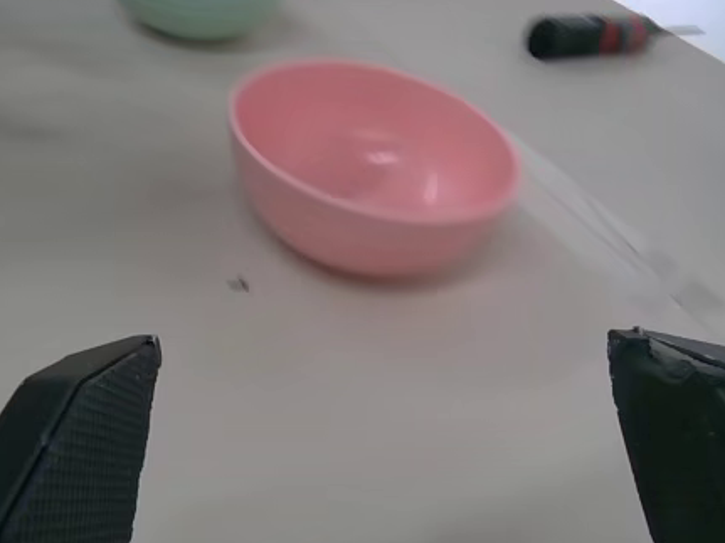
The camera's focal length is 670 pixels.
Depth-wise, of the spot at (64, 363) and the spot at (296, 284), the nearer is the spot at (64, 363).
Depth-wise, of the spot at (298, 269) and the spot at (683, 303), the nearer is the spot at (298, 269).
Depth-wise, of the spot at (84, 367) and the spot at (367, 271), the nearer is the spot at (84, 367).
The spot at (343, 224) sits 0.258 metres from the camera.
The actual distance between the spot at (64, 363) and the spot at (343, 224) is close to 0.182 metres.
Taking depth into account, the spot at (367, 271) and the spot at (298, 269) are 0.032 metres apart.
